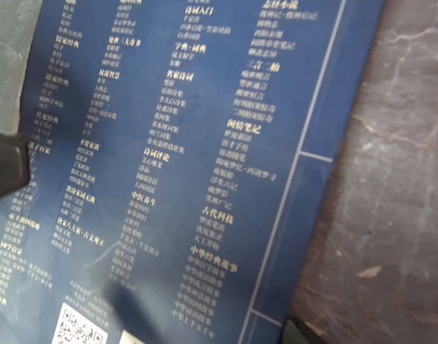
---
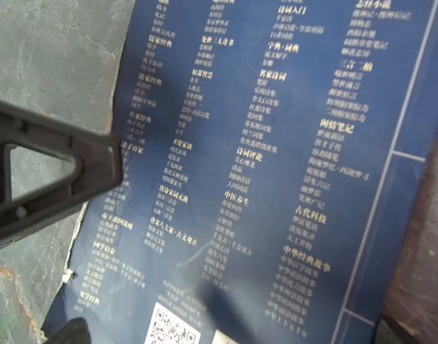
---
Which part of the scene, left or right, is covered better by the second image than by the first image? left
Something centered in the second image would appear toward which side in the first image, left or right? left
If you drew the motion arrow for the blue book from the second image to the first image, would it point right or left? left
